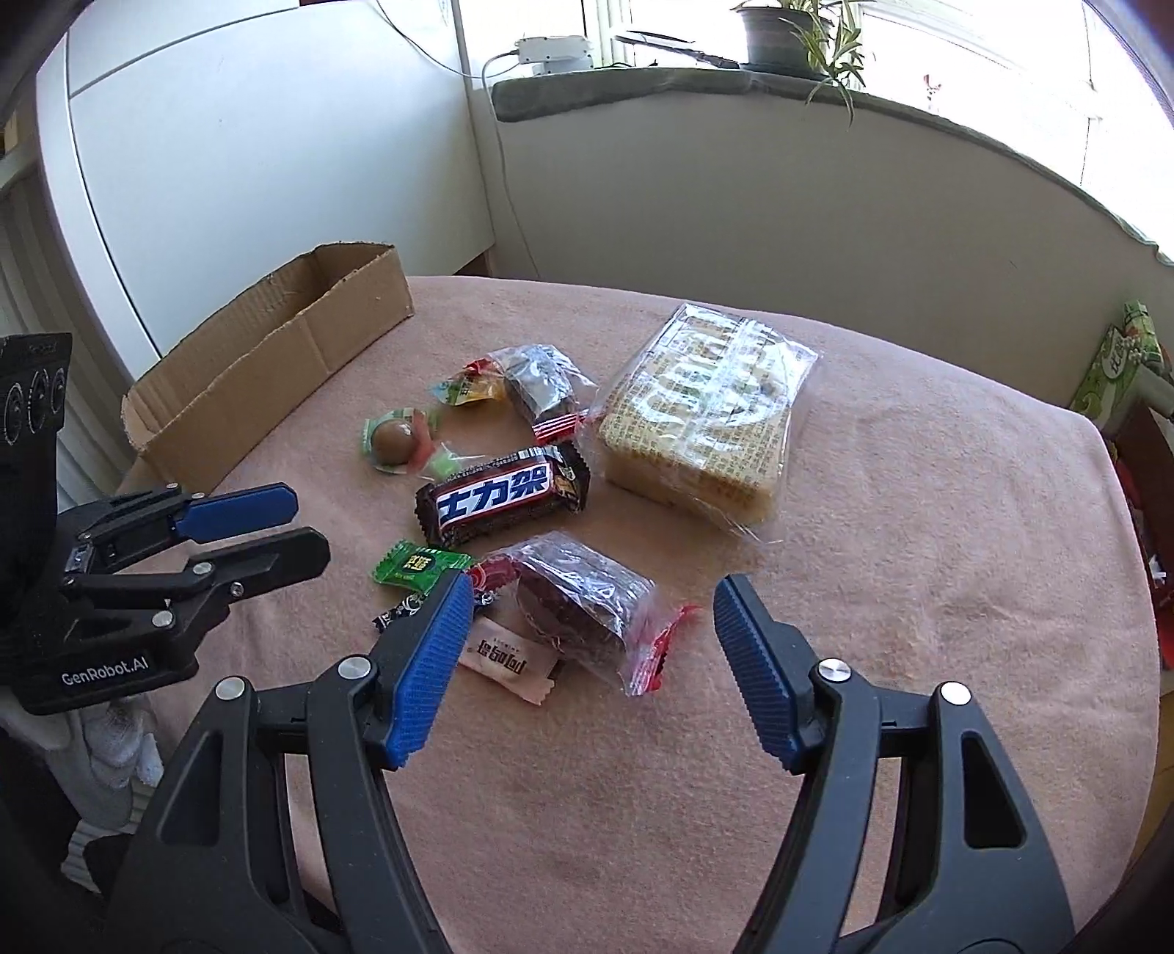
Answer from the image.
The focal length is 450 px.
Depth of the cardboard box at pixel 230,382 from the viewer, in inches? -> roughly 8.7 in
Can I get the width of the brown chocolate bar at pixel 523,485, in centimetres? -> roughly 3.0 cm
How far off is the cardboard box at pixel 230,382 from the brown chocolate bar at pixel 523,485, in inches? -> roughly 8.5 in
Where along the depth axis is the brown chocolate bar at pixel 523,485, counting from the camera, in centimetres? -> roughly 19.4 cm
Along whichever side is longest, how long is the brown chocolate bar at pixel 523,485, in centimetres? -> roughly 8.1 cm
